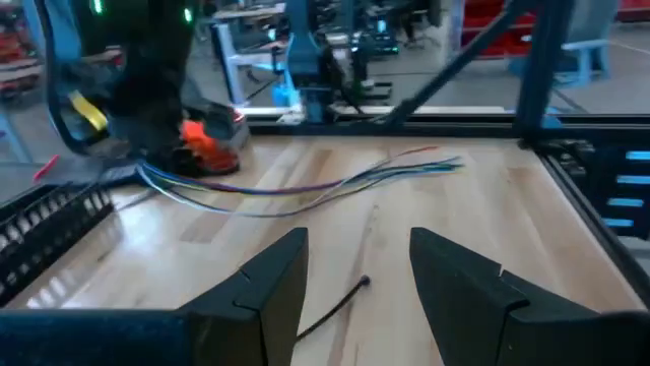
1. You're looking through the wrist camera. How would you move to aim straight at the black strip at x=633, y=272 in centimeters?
Right by 26.3 centimetres, down by 11.7 centimetres
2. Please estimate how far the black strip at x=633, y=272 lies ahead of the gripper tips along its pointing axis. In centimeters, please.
15.2 centimetres
